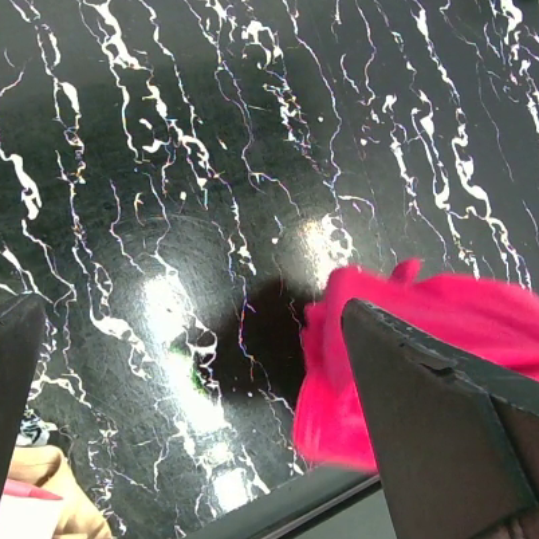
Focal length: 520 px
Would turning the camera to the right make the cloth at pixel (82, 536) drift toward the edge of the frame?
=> Yes.
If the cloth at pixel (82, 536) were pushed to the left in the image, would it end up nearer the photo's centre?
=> No.
